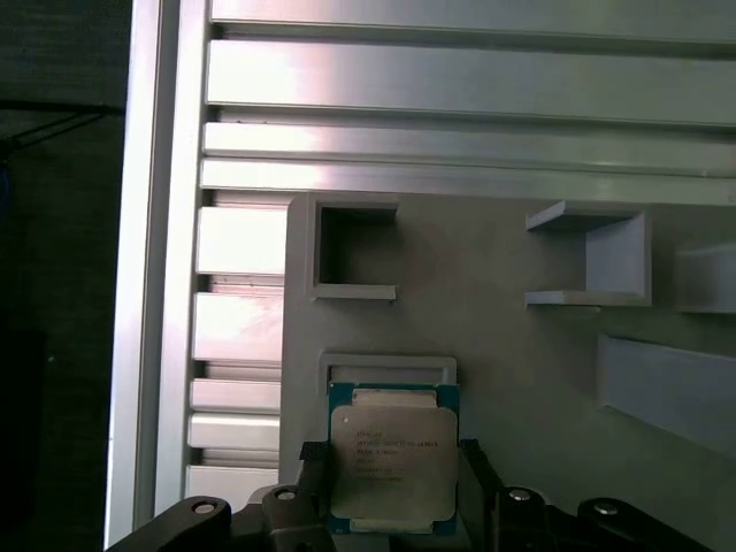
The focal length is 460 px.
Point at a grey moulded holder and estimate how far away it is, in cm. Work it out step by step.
Position in the image: (616, 232)
Endpoints: (588, 204), (588, 305)
Span in pixels = 305 − 204 = 101 px
Actual span ≈ 3.7 cm
Depth = focal length × actual span / span in pixels = 460 × 3.7 / 101 = 16.9 cm
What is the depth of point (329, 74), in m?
0.214
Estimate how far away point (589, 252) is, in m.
0.201
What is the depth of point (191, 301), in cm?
21.1
